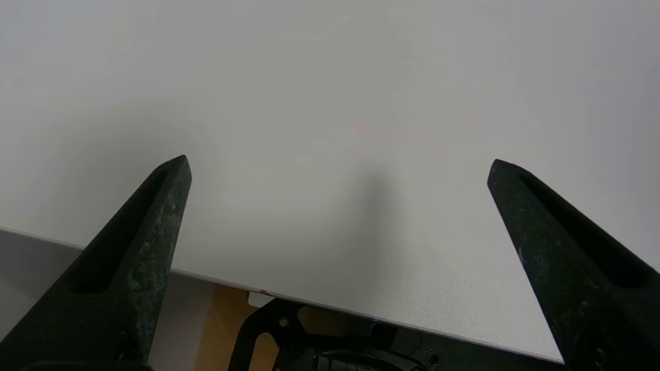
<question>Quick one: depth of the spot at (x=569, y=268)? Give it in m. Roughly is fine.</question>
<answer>0.09 m</answer>
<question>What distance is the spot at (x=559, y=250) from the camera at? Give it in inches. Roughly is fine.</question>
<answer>3 in</answer>
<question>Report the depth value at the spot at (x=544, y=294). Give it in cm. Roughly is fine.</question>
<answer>10 cm</answer>
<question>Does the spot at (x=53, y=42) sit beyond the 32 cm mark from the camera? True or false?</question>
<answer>false</answer>
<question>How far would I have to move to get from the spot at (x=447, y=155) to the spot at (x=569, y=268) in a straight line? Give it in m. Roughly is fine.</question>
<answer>0.11 m</answer>
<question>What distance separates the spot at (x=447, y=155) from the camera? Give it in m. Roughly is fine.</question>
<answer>0.19 m</answer>
